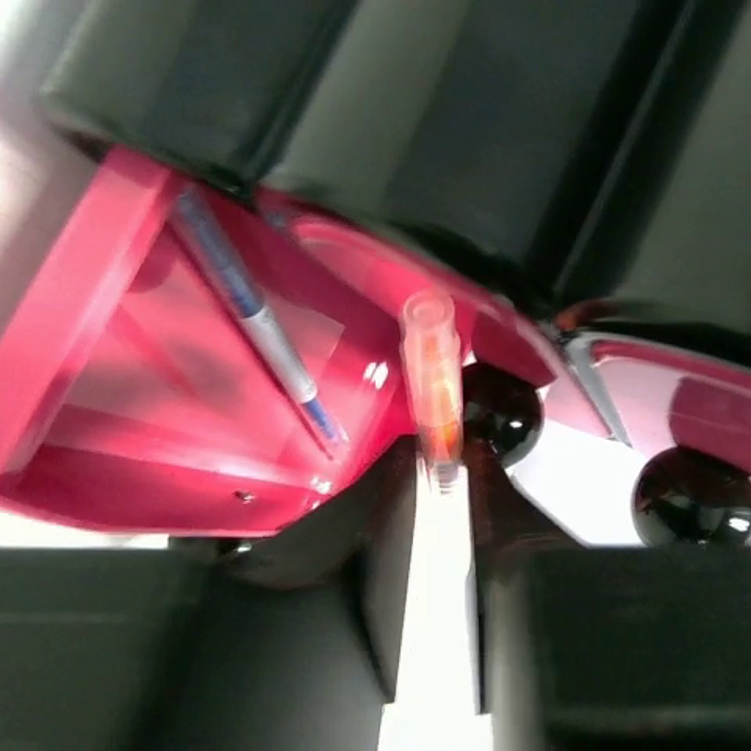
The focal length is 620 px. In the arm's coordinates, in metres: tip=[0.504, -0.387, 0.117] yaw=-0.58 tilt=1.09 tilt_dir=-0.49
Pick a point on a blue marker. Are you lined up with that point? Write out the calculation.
Blue marker: at (196, 226)
Where the gripper would land if it went straight down: (192, 343)
Offset right in the image ≈ 0.004 m
Offset up in the image ≈ 0.041 m
Image right, in the arm's axes = (cos(yaw), sin(yaw)) = (cos(-0.58), sin(-0.58)) = (0.836, -0.548)
Image up, in the arm's axes = (-sin(yaw), cos(yaw)) = (0.548, 0.836)
Move = offset right × image right + offset up × image up = 0.004 × (0.836, -0.548) + 0.041 × (0.548, 0.836) = (0.026, 0.032) m
New position = tip + move = (0.504, -0.387) + (0.026, 0.032) = (0.530, -0.355) m
Length of the move = √(0.026² + 0.032²) = 0.041 m
Lined up (within 0.02 m)? 0.041 ≥ 0.02, so no
